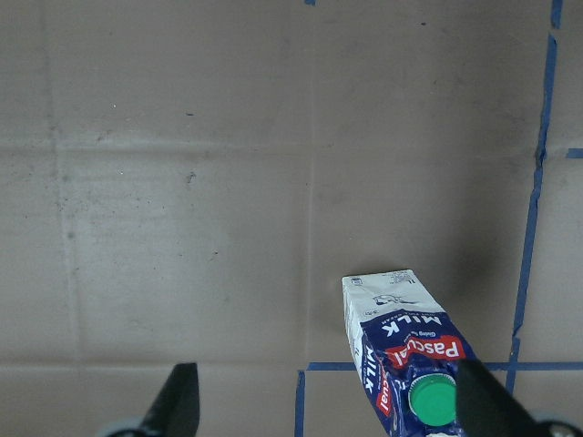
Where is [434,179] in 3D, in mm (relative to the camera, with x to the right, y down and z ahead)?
(140, -37, 429)

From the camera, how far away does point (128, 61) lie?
400 mm

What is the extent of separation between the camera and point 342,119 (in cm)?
41.5

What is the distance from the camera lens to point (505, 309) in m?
0.458

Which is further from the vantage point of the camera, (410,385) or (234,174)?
(234,174)

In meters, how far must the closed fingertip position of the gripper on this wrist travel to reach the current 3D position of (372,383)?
0.191

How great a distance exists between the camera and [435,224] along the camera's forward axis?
0.438 meters

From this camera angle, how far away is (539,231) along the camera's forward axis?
1.451 ft

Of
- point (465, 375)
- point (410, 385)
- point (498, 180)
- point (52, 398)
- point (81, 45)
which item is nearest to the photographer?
point (465, 375)

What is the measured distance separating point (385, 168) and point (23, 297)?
0.402m

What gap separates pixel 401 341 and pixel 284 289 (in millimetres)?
172

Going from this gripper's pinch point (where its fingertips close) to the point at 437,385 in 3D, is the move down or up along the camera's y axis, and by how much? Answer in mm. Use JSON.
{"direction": "down", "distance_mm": 46}

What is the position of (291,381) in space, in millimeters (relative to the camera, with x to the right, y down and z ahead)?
(-7, 185, 468)

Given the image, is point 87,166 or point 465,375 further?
point 87,166

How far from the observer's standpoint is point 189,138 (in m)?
0.415

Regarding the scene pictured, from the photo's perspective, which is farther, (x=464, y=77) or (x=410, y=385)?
(x=464, y=77)

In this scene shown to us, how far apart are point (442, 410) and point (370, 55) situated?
0.311 m

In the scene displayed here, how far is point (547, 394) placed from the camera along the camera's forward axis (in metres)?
0.479

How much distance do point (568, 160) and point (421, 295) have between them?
215mm

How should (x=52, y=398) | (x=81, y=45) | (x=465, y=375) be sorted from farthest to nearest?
(x=52, y=398) > (x=81, y=45) > (x=465, y=375)

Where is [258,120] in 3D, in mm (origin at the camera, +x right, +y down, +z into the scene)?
(-38, -93, 413)

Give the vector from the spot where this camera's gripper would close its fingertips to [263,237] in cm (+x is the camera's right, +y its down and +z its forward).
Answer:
(-4.5, -3.8, 27.6)

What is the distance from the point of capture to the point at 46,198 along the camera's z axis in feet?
1.386

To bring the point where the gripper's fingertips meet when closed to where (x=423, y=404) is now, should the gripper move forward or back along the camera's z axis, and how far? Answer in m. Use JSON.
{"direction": "forward", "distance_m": 0.105}

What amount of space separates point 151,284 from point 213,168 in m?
0.140

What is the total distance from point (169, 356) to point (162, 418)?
14.83 inches

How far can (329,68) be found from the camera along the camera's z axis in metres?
0.406
